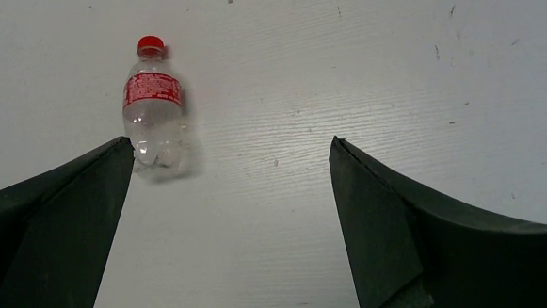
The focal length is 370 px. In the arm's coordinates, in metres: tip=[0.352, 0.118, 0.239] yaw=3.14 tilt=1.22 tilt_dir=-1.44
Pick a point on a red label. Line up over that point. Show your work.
Red label: at (146, 86)
Where the gripper would land: (317, 191)
Offset right in the picture ≈ -0.158 m
Offset up in the picture ≈ 0.103 m
Picture right, in the arm's axes = (cos(yaw), sin(yaw)) = (cos(3.14), sin(3.14)) = (-1.000, 0.002)
Picture up, in the arm's axes = (-sin(yaw), cos(yaw)) = (-0.002, -1.000)
Move = offset right * picture right + offset up * picture up = -0.158 * (-1.000, 0.002) + 0.103 * (-0.002, -1.000) = (0.158, -0.103) m
New position = tip + move = (0.352, 0.118) + (0.158, -0.103) = (0.510, 0.015) m
Distance to move = sqrt(0.158^2 + (-0.103)^2) = 0.189 m
Lined up already (within 0.02 m)? 0.189 >= 0.02, so no
